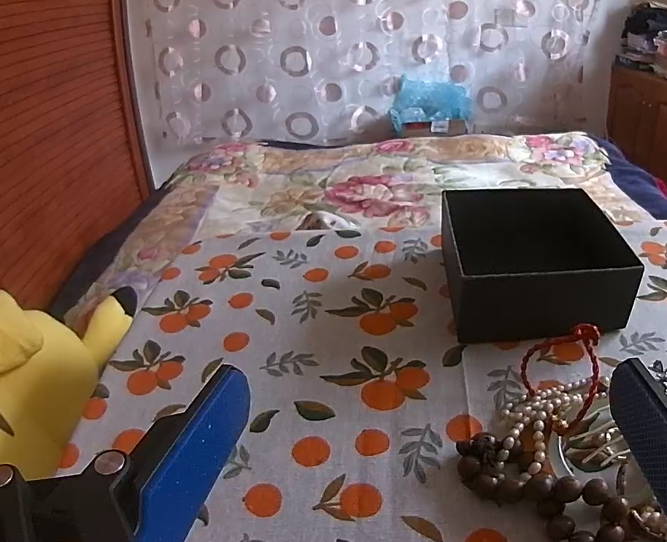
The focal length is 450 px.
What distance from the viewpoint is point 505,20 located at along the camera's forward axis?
1.764 m

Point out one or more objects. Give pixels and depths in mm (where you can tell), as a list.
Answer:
- yellow plush toy (4, 399)
- open black box (538, 259): 356 mm
- floral quilt (372, 182): 1269 mm

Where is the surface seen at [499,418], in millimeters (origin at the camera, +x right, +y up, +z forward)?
(92, -87, 237)

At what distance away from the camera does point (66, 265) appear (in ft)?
2.975

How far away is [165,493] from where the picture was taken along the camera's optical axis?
7.4 cm

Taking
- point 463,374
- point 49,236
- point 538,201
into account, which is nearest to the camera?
point 463,374

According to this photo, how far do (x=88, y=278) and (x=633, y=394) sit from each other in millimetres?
968

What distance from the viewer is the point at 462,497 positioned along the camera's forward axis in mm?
202

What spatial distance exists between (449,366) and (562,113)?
7.103 ft

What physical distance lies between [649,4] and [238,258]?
2.252 m

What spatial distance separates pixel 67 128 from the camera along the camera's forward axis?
0.896m

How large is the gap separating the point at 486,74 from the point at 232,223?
1.526 metres

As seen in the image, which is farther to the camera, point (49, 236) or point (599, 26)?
point (599, 26)

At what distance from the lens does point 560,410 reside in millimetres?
226

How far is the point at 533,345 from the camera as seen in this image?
281 millimetres

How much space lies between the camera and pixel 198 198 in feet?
3.859

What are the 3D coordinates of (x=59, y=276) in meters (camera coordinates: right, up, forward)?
(-0.627, -0.023, 0.880)

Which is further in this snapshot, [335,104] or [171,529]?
[335,104]
